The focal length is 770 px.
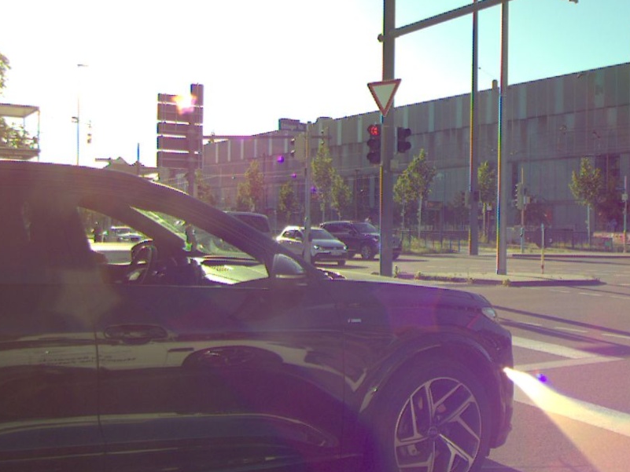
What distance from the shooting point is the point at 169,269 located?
477cm

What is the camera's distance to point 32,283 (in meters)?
3.05

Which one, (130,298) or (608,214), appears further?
(608,214)

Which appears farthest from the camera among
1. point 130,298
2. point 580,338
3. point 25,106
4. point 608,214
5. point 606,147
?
point 606,147

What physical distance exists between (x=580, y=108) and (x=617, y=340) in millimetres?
73928

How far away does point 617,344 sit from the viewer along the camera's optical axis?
8692 mm

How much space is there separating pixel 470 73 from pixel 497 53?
21241mm

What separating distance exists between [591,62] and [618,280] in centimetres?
6471

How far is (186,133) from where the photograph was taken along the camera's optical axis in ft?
109

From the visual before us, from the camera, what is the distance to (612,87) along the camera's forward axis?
2931 inches

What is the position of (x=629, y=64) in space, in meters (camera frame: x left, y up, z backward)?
(-30.23, 15.91, -72.83)

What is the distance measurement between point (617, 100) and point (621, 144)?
13.7 ft

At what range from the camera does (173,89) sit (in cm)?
3288

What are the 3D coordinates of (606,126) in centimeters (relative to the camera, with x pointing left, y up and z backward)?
(-2882, 1047, -7514)

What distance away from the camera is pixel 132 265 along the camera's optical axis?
482 centimetres

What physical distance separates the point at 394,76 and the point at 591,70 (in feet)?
220

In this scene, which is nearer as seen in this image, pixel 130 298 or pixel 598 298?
pixel 130 298

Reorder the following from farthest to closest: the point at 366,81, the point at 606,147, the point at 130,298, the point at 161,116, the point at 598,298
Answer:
the point at 606,147, the point at 161,116, the point at 366,81, the point at 598,298, the point at 130,298

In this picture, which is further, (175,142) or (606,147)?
(606,147)

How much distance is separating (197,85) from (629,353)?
2770 centimetres

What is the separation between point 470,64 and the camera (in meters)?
40.2

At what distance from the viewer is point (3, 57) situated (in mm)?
67270

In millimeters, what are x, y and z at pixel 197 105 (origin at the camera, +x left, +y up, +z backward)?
(5085, 5414, -33468)
